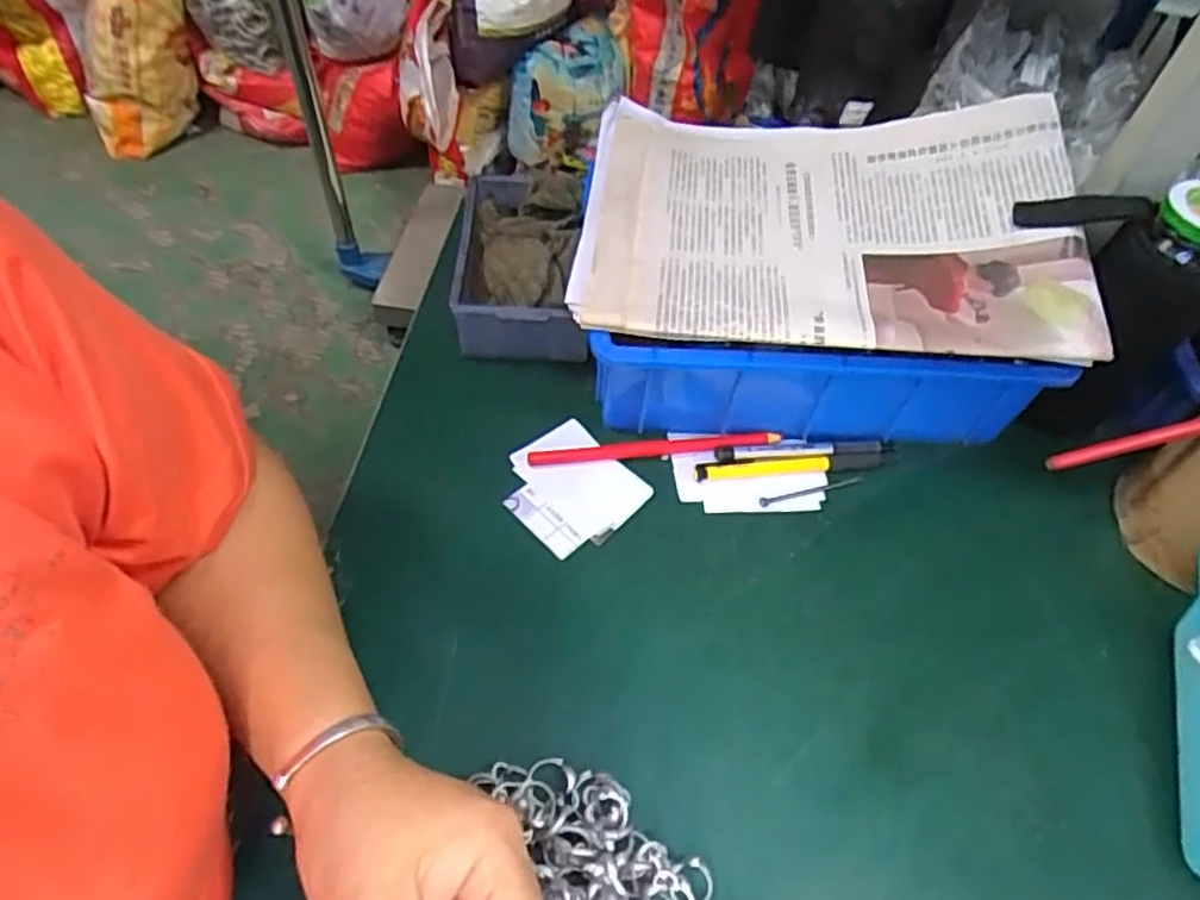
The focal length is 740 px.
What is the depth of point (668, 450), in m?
0.475
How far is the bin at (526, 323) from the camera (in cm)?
53.2
